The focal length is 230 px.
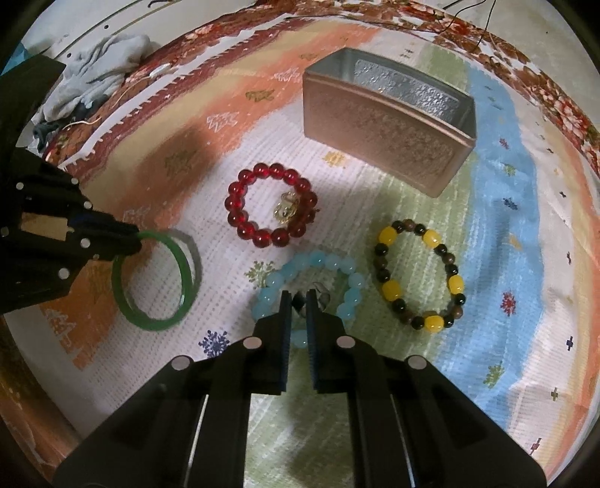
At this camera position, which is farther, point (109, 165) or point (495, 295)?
point (109, 165)

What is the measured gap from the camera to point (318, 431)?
0.354 feet

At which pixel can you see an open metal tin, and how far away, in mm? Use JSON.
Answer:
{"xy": [379, 150], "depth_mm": 171}

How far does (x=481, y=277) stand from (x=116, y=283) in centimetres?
29.2

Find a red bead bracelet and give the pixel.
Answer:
[240, 210]

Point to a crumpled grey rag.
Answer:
(98,79)

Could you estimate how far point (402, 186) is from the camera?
181mm

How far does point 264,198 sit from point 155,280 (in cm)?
10.8

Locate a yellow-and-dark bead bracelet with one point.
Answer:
(390,289)

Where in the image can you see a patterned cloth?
(503, 285)

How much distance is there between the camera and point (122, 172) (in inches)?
7.89

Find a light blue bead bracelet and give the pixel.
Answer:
[330, 263]

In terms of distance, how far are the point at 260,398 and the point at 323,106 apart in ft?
0.716

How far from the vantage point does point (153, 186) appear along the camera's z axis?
0.186 m

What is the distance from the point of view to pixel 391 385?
0.205 ft

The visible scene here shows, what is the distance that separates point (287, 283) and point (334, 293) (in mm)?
31

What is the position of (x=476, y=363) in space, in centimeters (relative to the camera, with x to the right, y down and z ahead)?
(12.3, 8.4, 10.9)

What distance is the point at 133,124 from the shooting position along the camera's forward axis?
0.789ft

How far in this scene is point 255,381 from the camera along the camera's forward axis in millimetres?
65

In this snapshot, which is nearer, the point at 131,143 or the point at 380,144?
the point at 380,144

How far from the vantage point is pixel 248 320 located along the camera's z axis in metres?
0.142

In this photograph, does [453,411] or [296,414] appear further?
[296,414]

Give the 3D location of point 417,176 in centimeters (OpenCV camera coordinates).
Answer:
(9.8, -5.5, 16.8)
